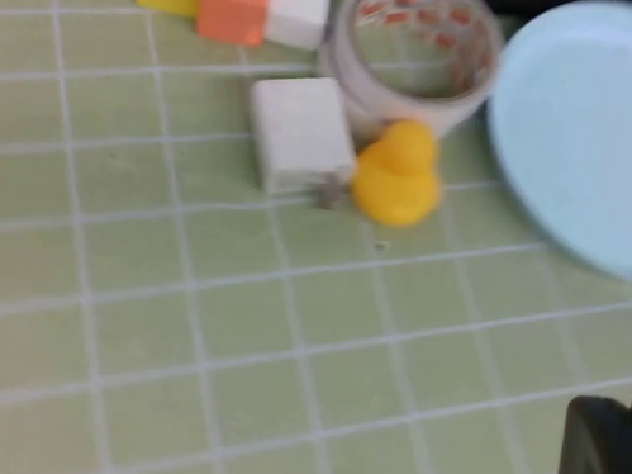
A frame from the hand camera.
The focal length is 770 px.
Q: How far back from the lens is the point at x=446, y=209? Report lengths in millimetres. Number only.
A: 424
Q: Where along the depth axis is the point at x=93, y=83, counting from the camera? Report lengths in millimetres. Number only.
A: 409
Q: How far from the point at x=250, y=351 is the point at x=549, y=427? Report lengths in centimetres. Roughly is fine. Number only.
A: 16
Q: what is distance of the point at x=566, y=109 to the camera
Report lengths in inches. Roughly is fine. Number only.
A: 19
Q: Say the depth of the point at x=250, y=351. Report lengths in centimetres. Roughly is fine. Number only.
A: 37
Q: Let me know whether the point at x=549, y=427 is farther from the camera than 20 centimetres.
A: Yes
